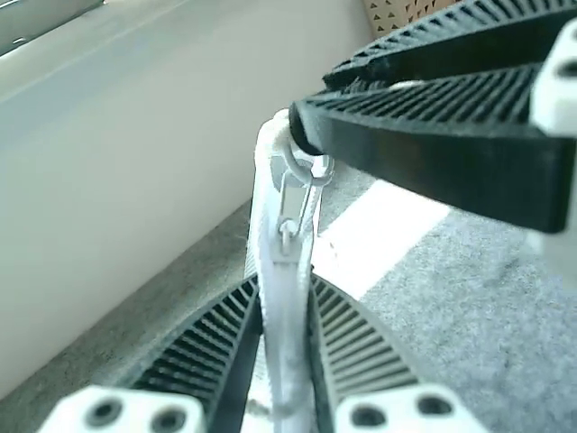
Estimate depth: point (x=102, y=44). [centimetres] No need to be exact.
It's about 38 centimetres away.
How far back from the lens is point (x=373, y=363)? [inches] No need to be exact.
Somewhere near 4 inches.
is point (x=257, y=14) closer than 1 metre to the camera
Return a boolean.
True
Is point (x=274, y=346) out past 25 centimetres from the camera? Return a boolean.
False
